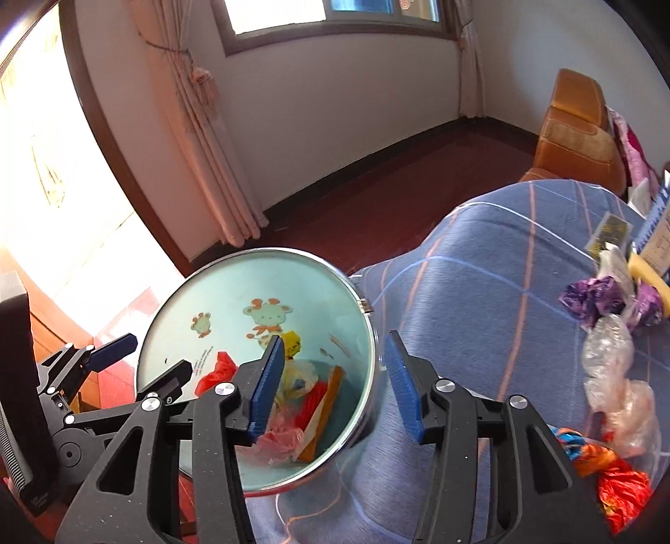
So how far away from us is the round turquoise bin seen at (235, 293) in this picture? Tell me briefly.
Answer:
That's 279 mm.
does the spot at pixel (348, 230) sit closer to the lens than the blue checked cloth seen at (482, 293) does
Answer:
nope
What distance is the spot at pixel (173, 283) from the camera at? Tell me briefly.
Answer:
The camera is 1134 mm from the spot at pixel (173, 283).
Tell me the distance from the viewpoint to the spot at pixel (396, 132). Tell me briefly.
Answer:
1461 mm from the camera.
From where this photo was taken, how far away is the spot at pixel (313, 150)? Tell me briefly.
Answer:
I'd estimate 1176 mm.
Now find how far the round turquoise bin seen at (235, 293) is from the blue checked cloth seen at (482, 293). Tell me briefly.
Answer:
About 247 mm.
